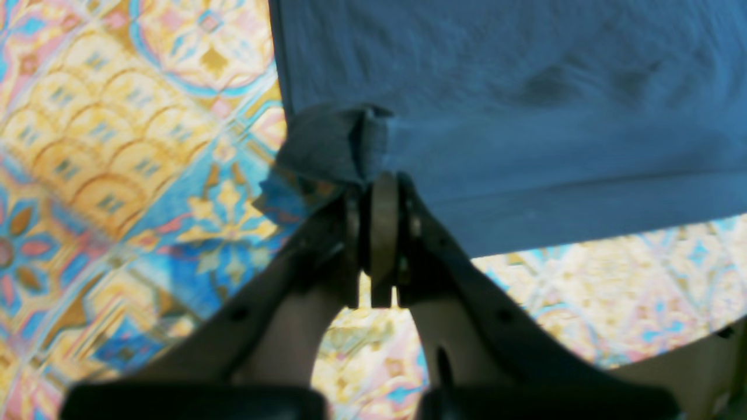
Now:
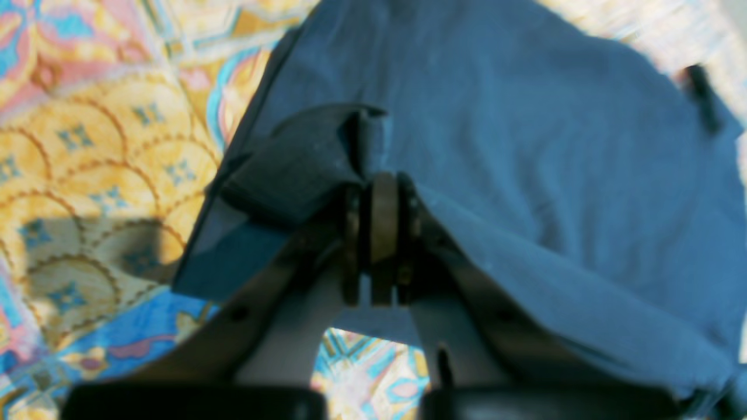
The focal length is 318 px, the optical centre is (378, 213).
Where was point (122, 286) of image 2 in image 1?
[141, 188]
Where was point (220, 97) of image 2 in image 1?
[147, 26]
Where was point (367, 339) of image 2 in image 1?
hidden
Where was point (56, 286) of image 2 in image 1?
[99, 198]
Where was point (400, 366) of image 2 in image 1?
hidden
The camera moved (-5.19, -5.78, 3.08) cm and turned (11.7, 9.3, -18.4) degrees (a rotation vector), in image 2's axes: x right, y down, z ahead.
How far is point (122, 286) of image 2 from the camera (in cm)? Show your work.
Match in image 1: (141, 188)
Lens distortion: small
With the camera's turn undone = (141, 188) rotated by (-11.7, -9.3, 18.4) degrees = (69, 161)
Shift in y = 161 - 286 = -125 px
Pixels from centre = 161 - 213 = -52 px
Depth = (focal length · move down - pixels from centre · move ahead) / shift = (318 · (-5.78) - (-52) · 3.08) / (-125) = (-1838.04 - (-160.16)) / (-125) = -1677.88 / (-125) = 13.4 cm
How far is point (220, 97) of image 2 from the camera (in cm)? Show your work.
Match in image 1: (147, 26)
Lens distortion: small
With the camera's turn undone = (147, 26) rotated by (-11.7, -9.3, 18.4) degrees = (158, 20)
Shift in y = 20 - 97 = -77 px
Pixels from centre = 20 - 213 = -193 px
Depth = (focal length · move down - pixels from centre · move ahead) / shift = (318 · (-5.78) - (-193) · 3.08) / (-77) = (-1838.04 - (-594.44)) / (-77) = -1243.6 / (-77) = 16.2 cm
